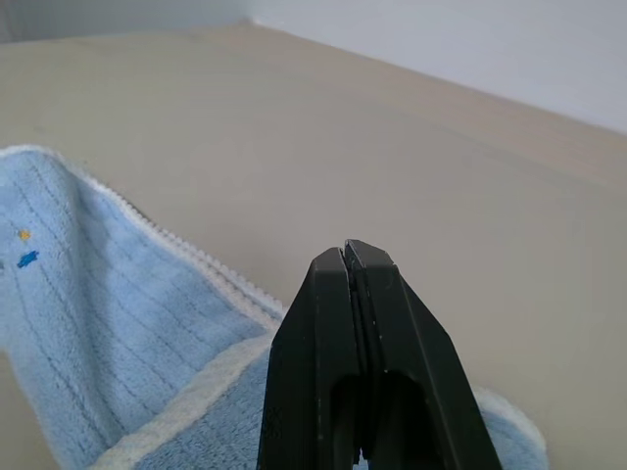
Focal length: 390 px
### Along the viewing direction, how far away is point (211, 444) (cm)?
11.5 centimeters

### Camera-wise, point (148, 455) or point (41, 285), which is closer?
Point (148, 455)

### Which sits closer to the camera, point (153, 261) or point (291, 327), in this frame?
Point (291, 327)

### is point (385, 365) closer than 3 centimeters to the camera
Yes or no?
No

